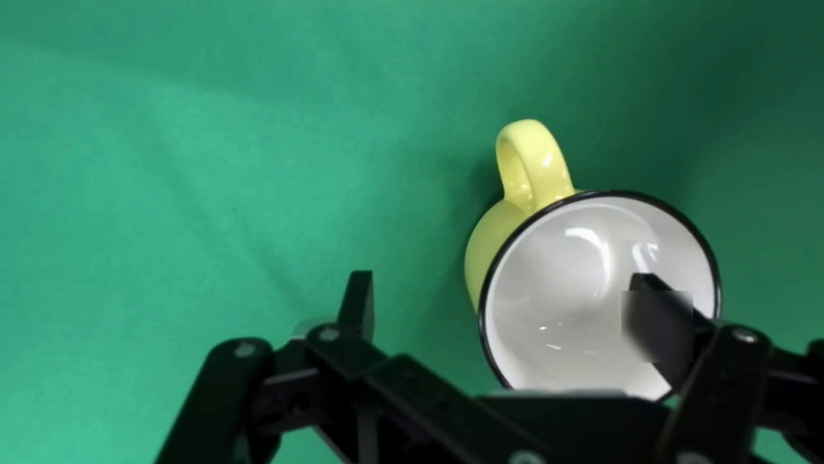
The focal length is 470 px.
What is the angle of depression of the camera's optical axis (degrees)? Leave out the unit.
79
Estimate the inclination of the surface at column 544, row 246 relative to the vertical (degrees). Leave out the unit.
82
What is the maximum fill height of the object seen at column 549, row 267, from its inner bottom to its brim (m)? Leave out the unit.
0.077
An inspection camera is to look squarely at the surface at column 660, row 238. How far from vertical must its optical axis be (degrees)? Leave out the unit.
88
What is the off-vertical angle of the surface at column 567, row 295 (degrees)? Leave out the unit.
76
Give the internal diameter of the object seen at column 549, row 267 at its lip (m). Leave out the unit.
0.085
